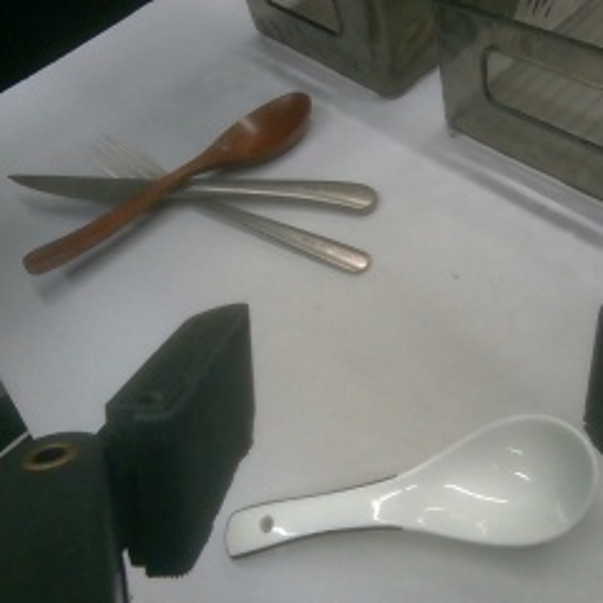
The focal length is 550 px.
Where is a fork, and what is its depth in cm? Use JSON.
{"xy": [121, 159], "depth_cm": 34.7}
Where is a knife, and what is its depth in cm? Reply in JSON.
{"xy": [347, 194], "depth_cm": 29.0}
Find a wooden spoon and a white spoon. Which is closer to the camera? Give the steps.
Wooden spoon: pixel (267, 131), depth ≈ 31.7 cm
White spoon: pixel (498, 493), depth ≈ 18.8 cm
Comparison: 18.8 < 31.7
Closer: white spoon
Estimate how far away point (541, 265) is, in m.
0.247
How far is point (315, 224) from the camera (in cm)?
28.8
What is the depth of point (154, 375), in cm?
7.4
